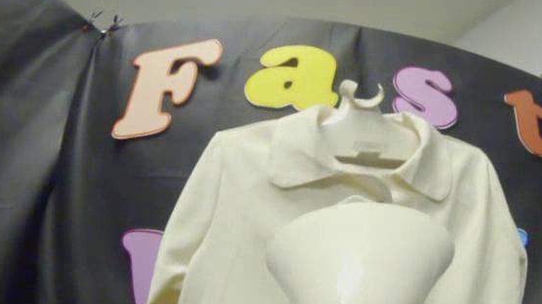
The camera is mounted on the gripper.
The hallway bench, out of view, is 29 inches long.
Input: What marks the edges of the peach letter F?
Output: A darker outline
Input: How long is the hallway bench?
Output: 29 inches
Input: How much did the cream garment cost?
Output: The photo can't show what the garment cost, so I can't tell.
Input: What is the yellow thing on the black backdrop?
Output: It is a cutout of the letter "a".
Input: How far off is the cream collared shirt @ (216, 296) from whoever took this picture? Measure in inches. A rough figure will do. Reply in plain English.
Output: 11 in from the camera.
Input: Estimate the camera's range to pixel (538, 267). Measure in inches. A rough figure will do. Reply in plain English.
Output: 22 in.
